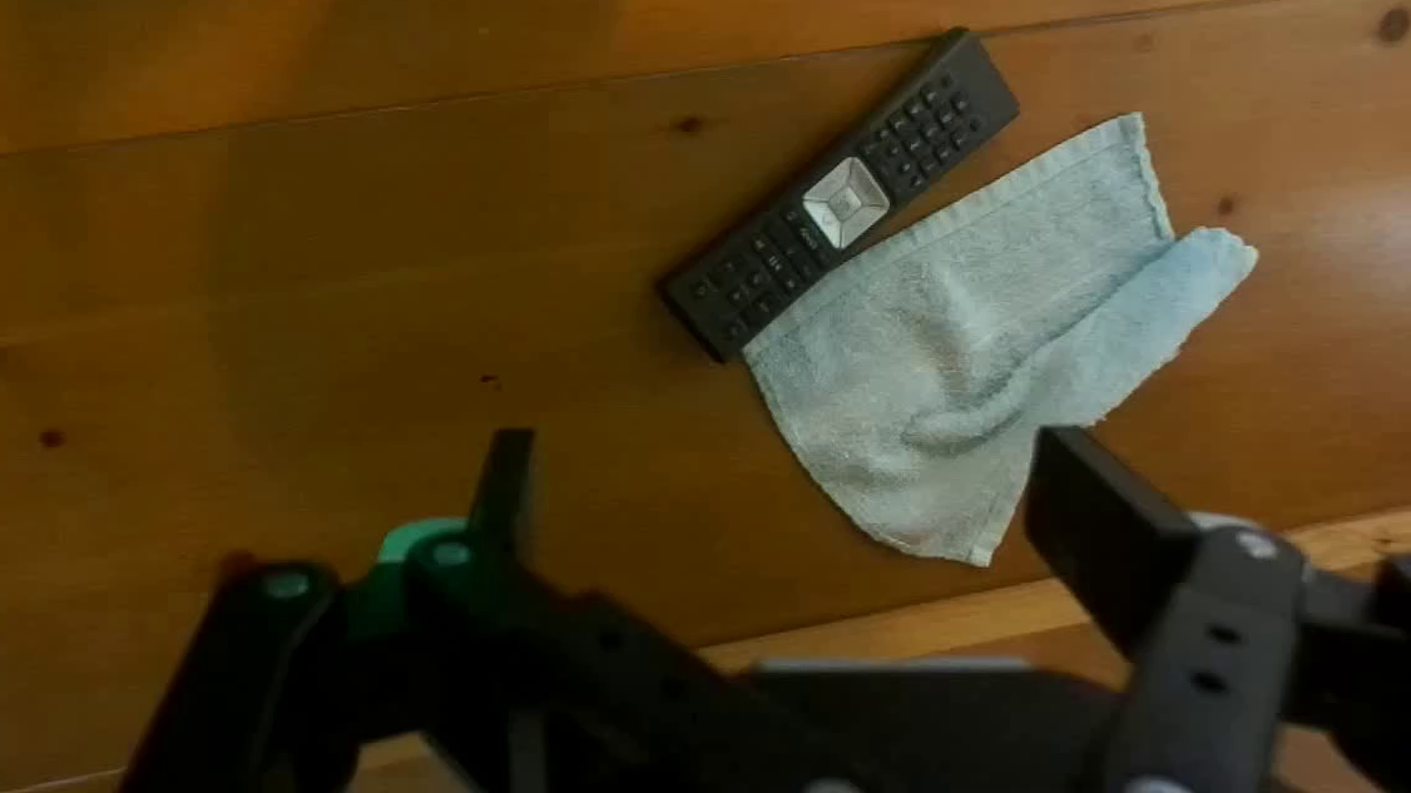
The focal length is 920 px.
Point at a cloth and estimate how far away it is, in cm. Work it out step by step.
Location: (990, 327)
Endpoints: (825, 489), (1162, 202)
Size in pixels = √((1162 − 825)² + (489 − 202)²) = 443 px
Actual size ≈ 23.4 cm
Distance from the camera = focal length × actual size ÷ size in pixels = 920 × 23.4 ÷ 443 = 48.6 cm
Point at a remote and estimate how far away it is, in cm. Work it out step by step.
Location: (951, 105)
Endpoints: (687, 326), (992, 65)
Size in pixels = √((992 − 687)² + (326 − 65)²) = 401 px
Actual size ≈ 18.7 cm
Distance from the camera = focal length × actual size ÷ size in pixels = 920 × 18.7 ÷ 401 = 42.9 cm
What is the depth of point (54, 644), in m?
0.46
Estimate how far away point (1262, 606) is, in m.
0.10
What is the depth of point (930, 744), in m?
0.09
